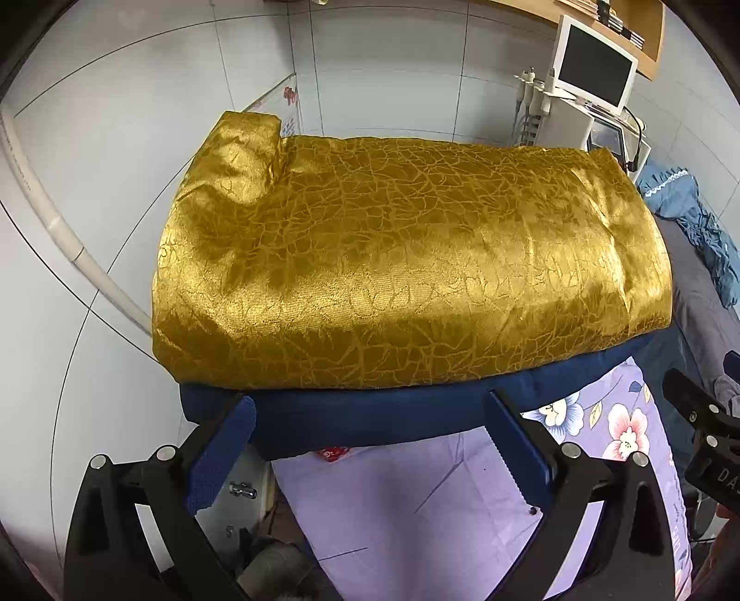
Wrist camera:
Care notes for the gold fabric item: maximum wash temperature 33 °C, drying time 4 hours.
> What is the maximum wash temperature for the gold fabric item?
The maximum wash temperature for the gold fabric item is 33 °C.
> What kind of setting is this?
It is an indoor space with large pale wall panels and bedding laid out.
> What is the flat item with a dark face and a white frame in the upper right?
A monitor screen
> What's the additional depth of pixel (152, 223) compared with pixel (510, 359)? Give it in centimetres. Roughly is fine. Use a full sentence.
The depth offset of pixel (152, 223) relative to pixel (510, 359) is 20 centimetres.
> Guess how far the folded gold quilt located at (407, 264) is from the lens. Give it in centimetres. Roughly is fine. Use a full sentence.
The folded gold quilt located at (407, 264) appears at a camera distance of 17 centimetres.
> State how much farther from the camera pixel (398, 82) is than pixel (182, 144). Give it in centimetres. Roughly is fine. Use a full sentence.
The extra depth of pixel (398, 82) over pixel (182, 144) is 50 centimetres.
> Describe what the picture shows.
A shiny gold fabric bundle lies on dark blue fabric above a purple floral cloth, with black gripper jaws in front and a machine with a screen in the back corner.
